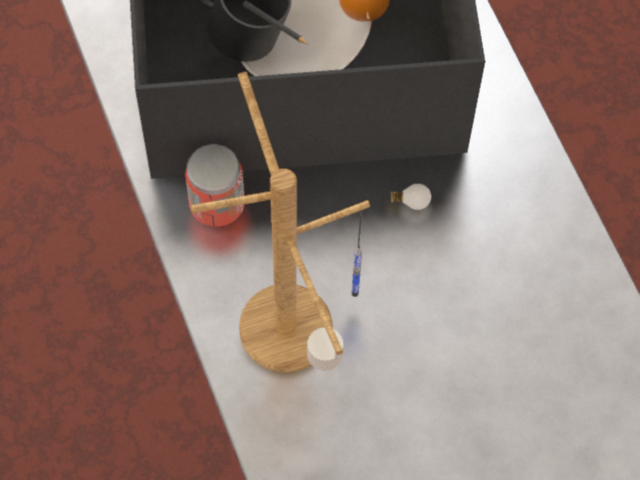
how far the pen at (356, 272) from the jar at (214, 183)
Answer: Roughly 20 centimetres.
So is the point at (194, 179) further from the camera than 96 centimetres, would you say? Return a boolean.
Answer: True
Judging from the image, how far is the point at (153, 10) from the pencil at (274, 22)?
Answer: Roughly 24 centimetres.
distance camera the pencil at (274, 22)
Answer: Roughly 198 centimetres.
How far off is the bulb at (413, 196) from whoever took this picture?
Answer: Roughly 201 centimetres.
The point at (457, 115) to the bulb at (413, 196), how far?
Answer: Roughly 11 centimetres.
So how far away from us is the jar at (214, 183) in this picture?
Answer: Roughly 193 centimetres.
